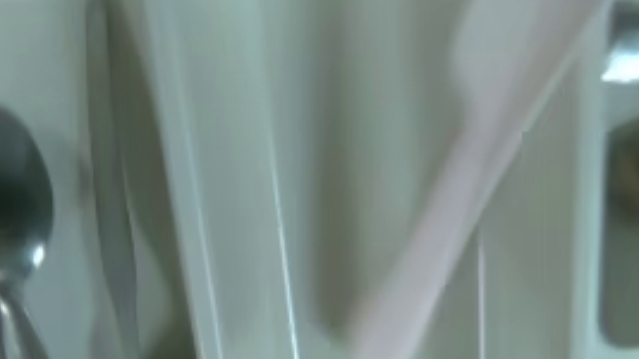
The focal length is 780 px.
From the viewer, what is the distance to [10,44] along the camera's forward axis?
19.7cm

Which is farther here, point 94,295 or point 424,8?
point 94,295

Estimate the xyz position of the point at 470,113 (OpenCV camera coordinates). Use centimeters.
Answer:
(3.8, -1.7, 19.5)

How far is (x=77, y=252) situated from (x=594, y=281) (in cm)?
13.5

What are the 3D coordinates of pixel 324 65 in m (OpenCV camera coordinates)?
(0.002, -0.029, 0.196)

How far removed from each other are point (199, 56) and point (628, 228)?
115 millimetres

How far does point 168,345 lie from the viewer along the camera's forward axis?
0.716 feet

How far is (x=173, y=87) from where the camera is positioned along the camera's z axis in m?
0.156

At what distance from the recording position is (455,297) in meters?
0.217

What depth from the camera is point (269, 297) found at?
0.216m

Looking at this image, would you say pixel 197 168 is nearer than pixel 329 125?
Yes

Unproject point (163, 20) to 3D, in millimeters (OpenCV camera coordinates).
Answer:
(-30, -31, 152)

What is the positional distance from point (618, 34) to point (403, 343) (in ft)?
0.335

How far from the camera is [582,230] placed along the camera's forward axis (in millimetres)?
163

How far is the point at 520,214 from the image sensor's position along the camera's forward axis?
18.6cm

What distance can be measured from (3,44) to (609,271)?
0.160 meters

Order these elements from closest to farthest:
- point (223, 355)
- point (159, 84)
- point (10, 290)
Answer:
point (159, 84)
point (223, 355)
point (10, 290)

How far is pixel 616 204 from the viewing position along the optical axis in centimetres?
19.8

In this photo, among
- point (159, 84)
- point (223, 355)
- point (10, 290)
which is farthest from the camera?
point (10, 290)

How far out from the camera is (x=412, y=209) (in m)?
0.210

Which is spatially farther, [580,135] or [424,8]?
[424,8]

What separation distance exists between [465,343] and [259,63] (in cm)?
9.9

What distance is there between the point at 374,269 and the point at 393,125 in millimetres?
41
